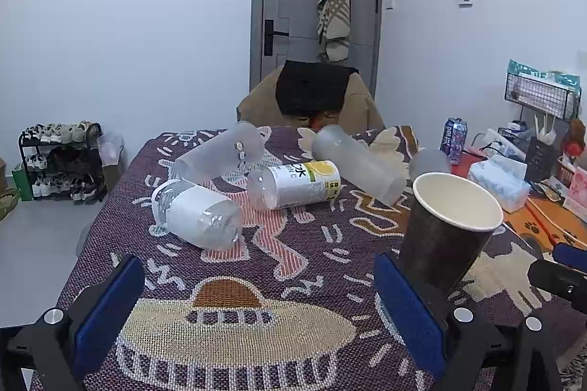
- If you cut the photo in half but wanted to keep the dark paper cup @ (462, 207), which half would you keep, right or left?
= right
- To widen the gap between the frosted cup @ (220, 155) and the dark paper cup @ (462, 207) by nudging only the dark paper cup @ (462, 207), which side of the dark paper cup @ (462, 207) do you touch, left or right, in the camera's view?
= left
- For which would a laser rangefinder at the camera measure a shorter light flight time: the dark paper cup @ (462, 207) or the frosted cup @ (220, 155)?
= the dark paper cup
